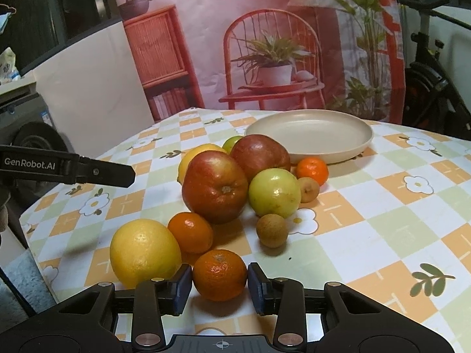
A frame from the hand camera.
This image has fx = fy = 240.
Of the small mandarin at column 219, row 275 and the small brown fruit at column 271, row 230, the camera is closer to the small mandarin.
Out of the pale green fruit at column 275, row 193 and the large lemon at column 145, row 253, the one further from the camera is the pale green fruit.
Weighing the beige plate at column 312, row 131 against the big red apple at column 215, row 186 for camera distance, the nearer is the big red apple.
